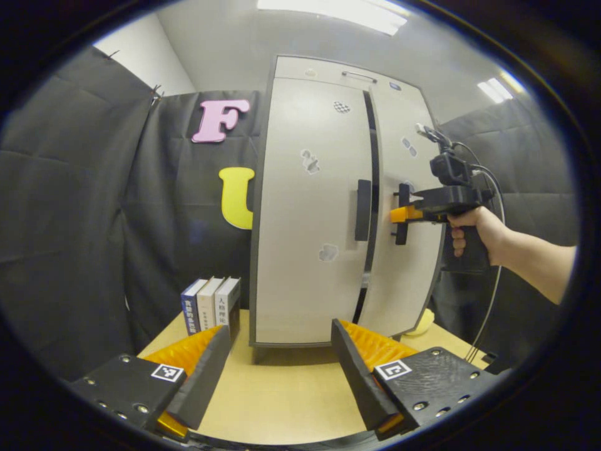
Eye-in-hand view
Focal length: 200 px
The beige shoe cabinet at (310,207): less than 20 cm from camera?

No.

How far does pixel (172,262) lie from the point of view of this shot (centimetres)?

81.5 cm or so.

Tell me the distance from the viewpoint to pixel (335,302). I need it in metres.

0.465 m or so.

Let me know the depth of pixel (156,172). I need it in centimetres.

76.2 cm.

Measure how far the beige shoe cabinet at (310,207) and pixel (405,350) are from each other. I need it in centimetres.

About 37.5 cm, straight-line.

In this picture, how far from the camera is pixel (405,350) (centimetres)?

Pixel (405,350) sits about 8.7 cm away.

